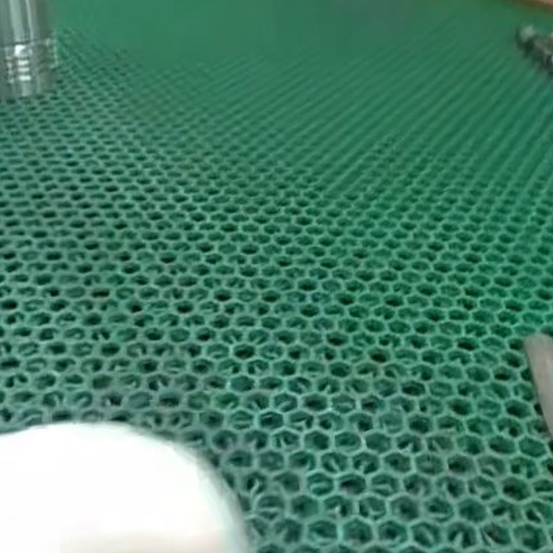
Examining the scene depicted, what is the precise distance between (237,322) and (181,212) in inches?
4.07

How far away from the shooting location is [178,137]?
519 millimetres

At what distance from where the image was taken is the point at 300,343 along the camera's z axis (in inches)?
13.75

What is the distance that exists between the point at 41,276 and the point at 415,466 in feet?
0.68

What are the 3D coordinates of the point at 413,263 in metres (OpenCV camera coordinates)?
(0.073, -0.007, 0.407)

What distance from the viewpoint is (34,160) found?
0.48m

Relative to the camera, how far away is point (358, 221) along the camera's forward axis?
439 mm

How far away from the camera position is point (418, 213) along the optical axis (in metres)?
0.45

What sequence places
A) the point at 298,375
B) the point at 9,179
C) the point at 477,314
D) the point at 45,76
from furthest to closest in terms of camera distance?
1. the point at 45,76
2. the point at 9,179
3. the point at 477,314
4. the point at 298,375

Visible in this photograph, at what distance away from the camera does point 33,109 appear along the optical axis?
0.54 m

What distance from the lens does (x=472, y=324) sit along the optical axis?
0.37 m

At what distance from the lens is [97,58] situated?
23.83 inches

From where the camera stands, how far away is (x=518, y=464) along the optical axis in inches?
11.69

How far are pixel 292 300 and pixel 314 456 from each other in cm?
10.0

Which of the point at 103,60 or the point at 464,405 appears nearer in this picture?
the point at 464,405

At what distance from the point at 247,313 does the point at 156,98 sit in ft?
0.82

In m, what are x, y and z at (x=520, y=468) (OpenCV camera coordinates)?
(0.094, 0.074, 0.296)

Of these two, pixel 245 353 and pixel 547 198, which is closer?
pixel 245 353

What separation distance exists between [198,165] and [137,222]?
0.08m

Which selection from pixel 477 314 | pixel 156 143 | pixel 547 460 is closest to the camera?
pixel 547 460

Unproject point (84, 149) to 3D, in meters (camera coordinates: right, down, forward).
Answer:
(-0.128, -0.084, 0.500)

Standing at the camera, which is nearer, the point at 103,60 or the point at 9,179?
the point at 9,179

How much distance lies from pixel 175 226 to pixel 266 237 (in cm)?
5.1
